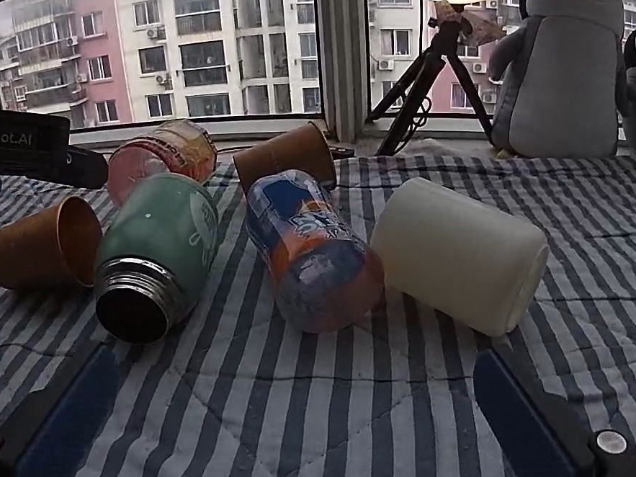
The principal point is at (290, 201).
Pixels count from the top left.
**Question:** Report x, y, z in inches for the green metal flask, relative to the camera, with axes x right, y down, z forward.
**Answer:** (-3.2, 0.7, 10.1)

**Question:** Could you estimate the x, y, z coordinates of the brown paper cup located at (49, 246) relative to the camera? I'd like them in inches, and the axes are x right, y down, z forward.
**Answer:** (-7.0, 0.8, 11.3)

**Question:** Tell me the coordinates of the blue-wrapped bottle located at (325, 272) in the camera's frame of reference, where the axes are x right, y down, z forward, in inches.
**Answer:** (0.7, 1.2, 9.7)

